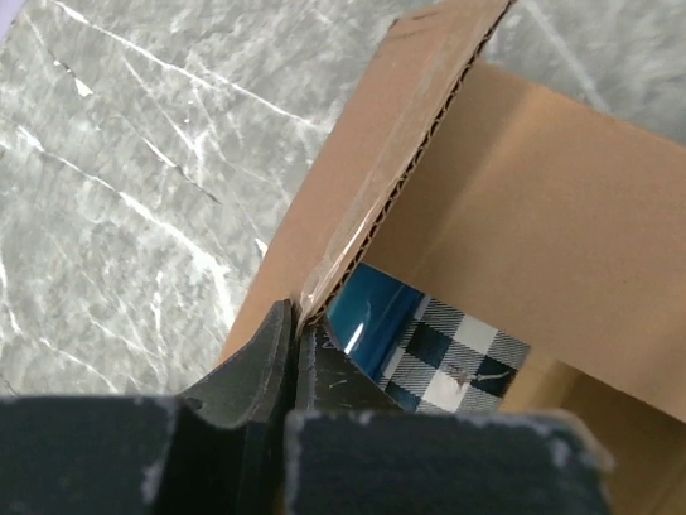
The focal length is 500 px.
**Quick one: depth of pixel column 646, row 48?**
Depth: 10.7 in.

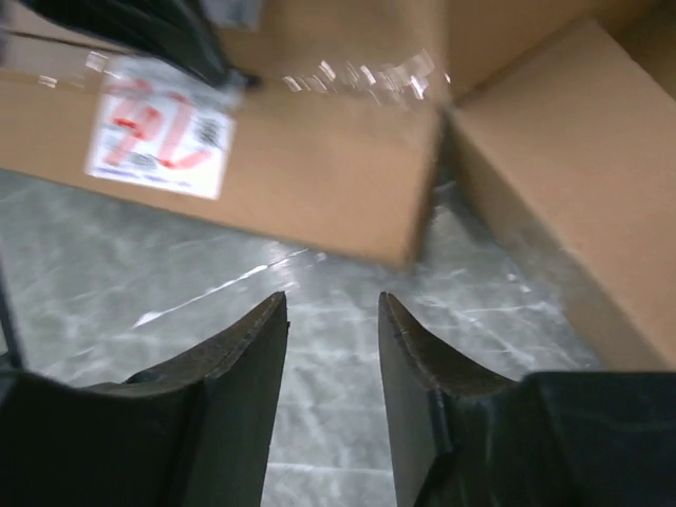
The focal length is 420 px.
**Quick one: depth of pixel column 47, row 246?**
Depth: 13.0 in.

